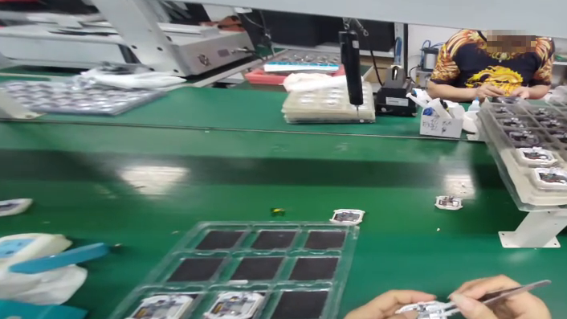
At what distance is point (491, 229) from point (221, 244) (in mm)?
477

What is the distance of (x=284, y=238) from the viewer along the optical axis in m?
0.449

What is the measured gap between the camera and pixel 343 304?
1.034 ft

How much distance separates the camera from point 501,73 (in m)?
0.834

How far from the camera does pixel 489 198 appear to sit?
385 mm

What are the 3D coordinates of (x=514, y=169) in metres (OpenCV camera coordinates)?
(0.248, 0.007, 0.230)

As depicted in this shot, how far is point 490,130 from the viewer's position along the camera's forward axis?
1.048 feet

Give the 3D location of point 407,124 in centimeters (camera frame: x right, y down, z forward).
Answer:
(31.0, -14.9, 71.6)

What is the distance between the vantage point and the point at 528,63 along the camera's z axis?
78.7 centimetres

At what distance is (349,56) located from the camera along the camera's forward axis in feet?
2.017

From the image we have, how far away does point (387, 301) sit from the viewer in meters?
0.227

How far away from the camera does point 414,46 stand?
2322mm

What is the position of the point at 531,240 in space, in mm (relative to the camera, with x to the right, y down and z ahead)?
(321, 154, 252)

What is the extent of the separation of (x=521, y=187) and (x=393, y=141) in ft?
1.793
